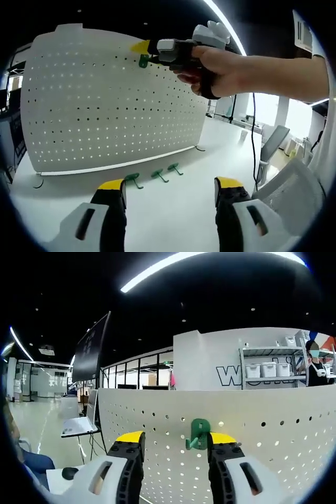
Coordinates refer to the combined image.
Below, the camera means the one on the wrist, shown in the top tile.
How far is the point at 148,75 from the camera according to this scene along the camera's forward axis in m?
0.279

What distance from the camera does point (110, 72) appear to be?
21.2cm

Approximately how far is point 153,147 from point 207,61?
31.6cm

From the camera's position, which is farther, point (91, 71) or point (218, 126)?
point (218, 126)

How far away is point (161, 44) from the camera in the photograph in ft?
0.490

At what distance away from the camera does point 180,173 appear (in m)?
0.333

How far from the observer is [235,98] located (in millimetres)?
1867

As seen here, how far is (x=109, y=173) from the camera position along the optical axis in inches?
10.61

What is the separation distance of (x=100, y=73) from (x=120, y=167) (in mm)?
271

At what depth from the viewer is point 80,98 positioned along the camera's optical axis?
184 mm

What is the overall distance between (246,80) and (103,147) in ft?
1.116

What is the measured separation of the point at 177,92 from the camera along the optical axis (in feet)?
1.214

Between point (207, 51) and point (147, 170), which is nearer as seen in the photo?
point (207, 51)

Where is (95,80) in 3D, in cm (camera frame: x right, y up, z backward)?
(-16.8, 11.0, -19.5)

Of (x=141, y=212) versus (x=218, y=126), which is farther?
(x=218, y=126)

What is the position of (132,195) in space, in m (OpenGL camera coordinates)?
(-0.088, -0.158, -0.217)

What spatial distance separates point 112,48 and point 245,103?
18.050 ft
